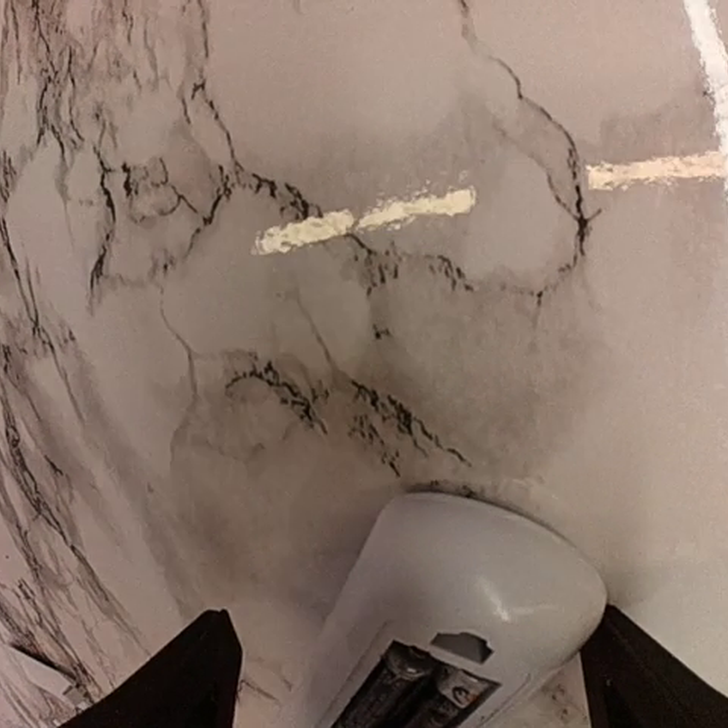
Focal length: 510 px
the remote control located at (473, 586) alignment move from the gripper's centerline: right 1.1 cm, then up 2.2 cm
